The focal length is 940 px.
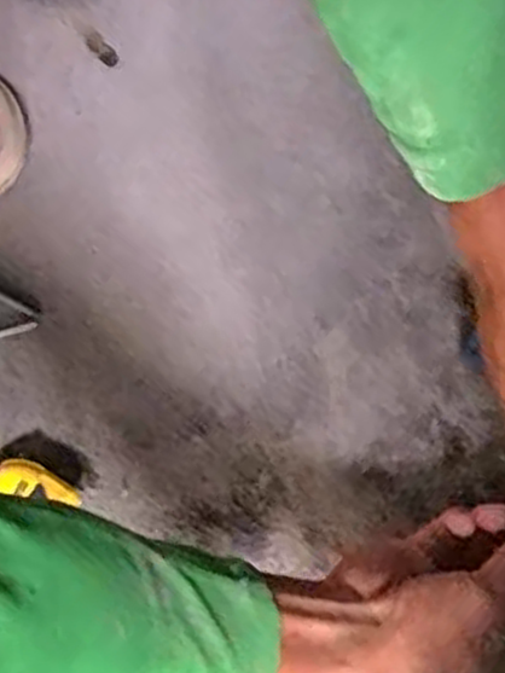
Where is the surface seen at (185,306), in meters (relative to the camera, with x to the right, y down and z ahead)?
(-0.045, -0.020, 0.631)

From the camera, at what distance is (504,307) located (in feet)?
1.097

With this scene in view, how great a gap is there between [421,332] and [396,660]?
0.780 feet

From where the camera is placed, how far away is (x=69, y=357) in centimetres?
61.2

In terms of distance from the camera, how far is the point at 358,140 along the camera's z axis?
0.677 m

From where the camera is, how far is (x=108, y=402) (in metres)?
0.602

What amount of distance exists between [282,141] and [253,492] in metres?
0.258

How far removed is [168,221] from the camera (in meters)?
0.658

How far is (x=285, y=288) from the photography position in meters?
0.637

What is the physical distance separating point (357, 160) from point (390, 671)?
366 mm

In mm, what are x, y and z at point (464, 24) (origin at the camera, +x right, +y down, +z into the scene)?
(61, -90, 275)

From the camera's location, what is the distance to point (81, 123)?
0.683 metres

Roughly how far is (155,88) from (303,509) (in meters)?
0.328

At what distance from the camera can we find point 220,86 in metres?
0.696

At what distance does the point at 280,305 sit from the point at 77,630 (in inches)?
12.58

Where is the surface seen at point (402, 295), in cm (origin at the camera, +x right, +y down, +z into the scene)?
(10.0, -2.7, 63.0)

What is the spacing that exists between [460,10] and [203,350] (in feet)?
1.219

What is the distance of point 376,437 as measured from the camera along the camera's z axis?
1.933 ft
